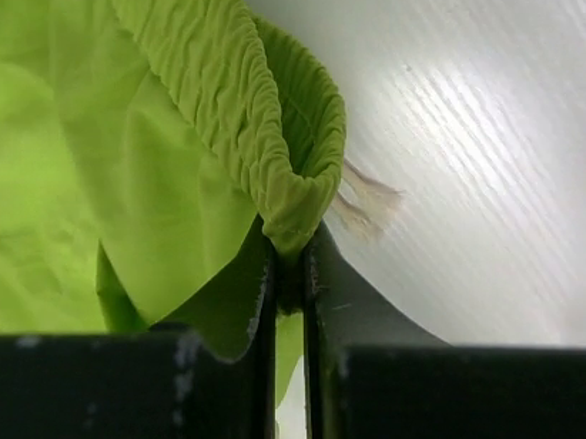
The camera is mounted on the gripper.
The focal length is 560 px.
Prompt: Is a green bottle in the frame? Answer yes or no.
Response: no

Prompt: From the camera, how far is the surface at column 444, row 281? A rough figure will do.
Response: roughly 26 cm

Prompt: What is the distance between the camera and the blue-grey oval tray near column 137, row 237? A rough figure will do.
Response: not in frame

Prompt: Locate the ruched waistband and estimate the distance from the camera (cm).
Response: column 187, row 39, 18 cm

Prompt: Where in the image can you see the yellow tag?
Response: not in this picture

